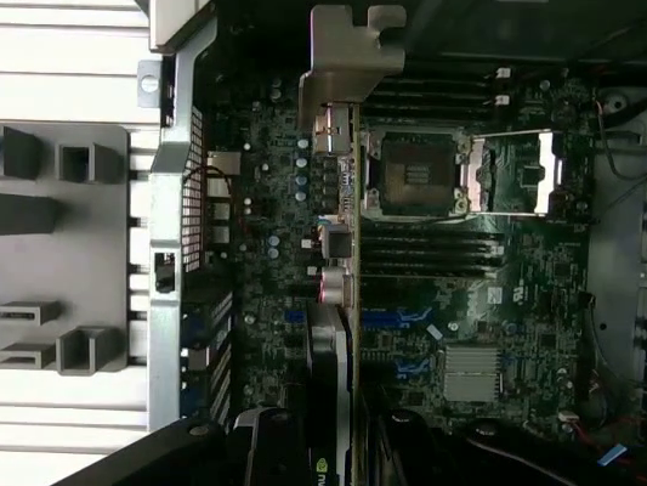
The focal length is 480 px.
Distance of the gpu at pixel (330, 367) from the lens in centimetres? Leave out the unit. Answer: 14.0
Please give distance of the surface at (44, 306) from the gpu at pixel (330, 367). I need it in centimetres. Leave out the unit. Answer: 32.9
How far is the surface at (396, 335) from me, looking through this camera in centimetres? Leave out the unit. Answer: 39.1
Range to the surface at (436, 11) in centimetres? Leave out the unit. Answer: 29.1
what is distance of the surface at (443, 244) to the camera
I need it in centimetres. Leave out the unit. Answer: 38.7
